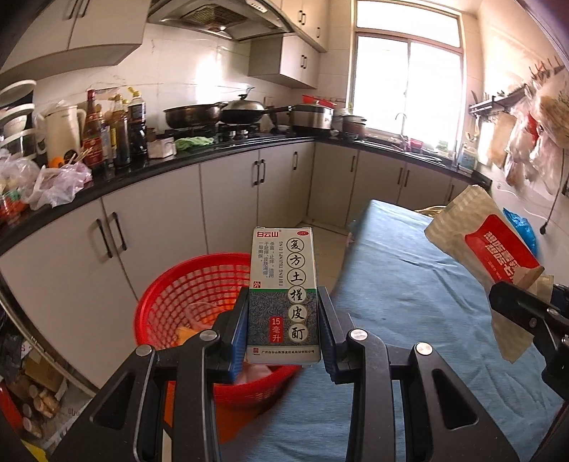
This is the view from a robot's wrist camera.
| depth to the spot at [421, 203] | 139.9 cm. |
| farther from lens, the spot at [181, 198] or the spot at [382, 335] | The spot at [181, 198]. |
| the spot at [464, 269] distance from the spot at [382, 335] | 27.6 cm. |
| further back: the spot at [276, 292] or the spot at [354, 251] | The spot at [354, 251]. |
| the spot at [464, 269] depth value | 32.0 cm. |
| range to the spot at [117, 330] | 55.9 cm. |
